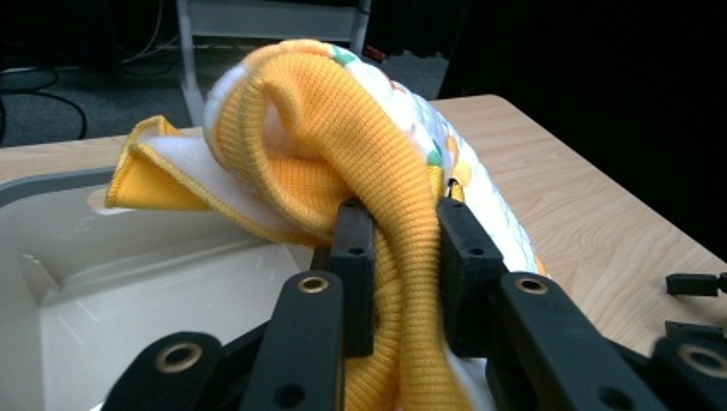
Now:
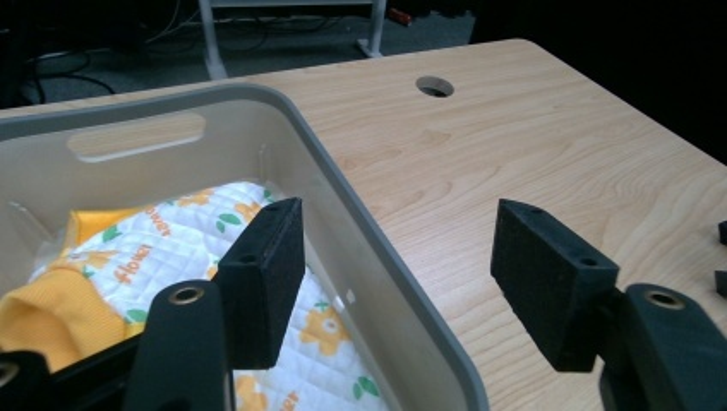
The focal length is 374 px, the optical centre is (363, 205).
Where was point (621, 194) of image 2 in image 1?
[585, 246]
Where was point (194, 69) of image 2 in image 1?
[170, 93]
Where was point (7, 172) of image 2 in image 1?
[27, 226]
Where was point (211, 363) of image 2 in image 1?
on the gripper
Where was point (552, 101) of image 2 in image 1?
[523, 157]
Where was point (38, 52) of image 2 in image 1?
[2, 66]
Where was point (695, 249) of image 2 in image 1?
[647, 298]
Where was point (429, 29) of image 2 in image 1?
[402, 68]
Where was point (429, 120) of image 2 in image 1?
hidden
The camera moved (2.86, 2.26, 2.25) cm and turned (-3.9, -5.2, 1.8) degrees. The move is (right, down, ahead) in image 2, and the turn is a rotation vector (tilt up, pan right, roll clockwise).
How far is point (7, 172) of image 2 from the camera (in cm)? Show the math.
Same point in image 1: (27, 226)
Lens distortion: small
With the camera's turn undone = (27, 226) rotated by (3.9, 5.2, -1.8) degrees = (85, 209)
Shift in x = 85 − 7 = 78 px
Pixels from centre = 85 − 363 = -278 px
Depth = (focal length × move right − pixels from centre × move ahead) / shift = (374 × 2.86 − (-278) × 2.25) / 78 = (1069.64 − (-625.5)) / 78 = 1695.14 / 78 = 21.7 cm
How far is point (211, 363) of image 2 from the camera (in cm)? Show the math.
Same point in image 1: it moves with the camera, so can't triangulate
Depth by eye ≈ 5.1 cm
